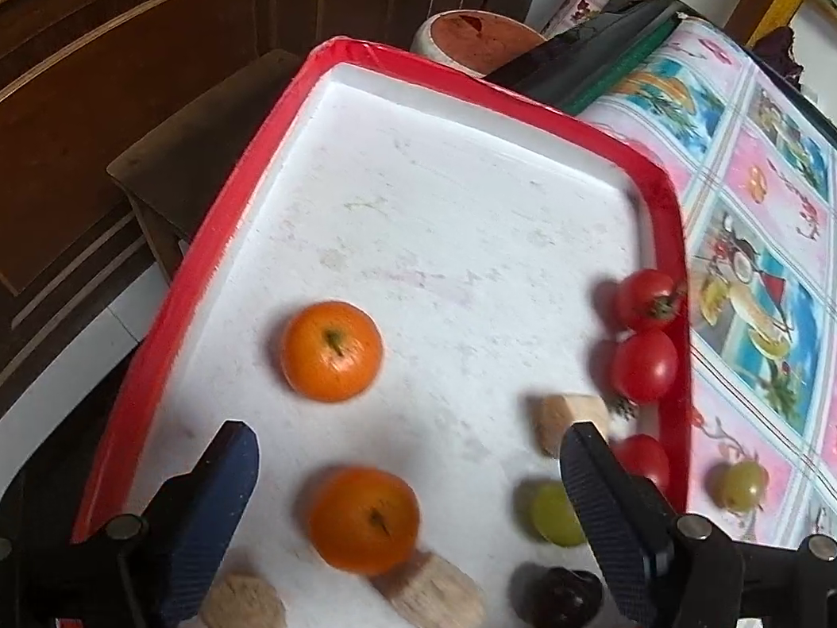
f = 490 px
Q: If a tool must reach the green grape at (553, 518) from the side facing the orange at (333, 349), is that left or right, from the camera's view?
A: left
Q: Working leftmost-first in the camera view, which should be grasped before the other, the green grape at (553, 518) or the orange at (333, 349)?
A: the orange
